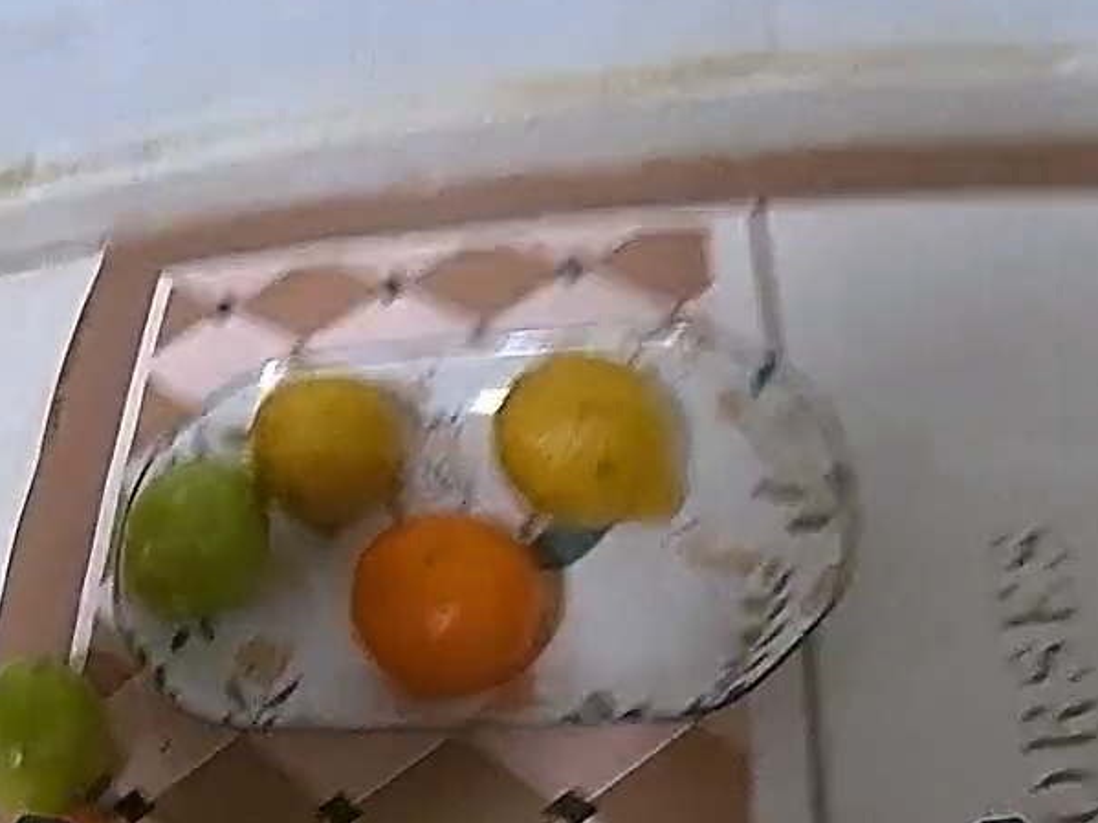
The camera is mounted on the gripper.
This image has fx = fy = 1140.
> How much is the width of the orange at x=448, y=591? I need it in millimeters.
Approximately 70 mm.
> How far into the scene is the orange at x=448, y=591, counting from the camera? I need it in millimeters.
Approximately 368 mm.
> How much is the distance from the orange at x=448, y=591 to the plate at x=691, y=607? I need it in millimeters.
roughly 92 mm
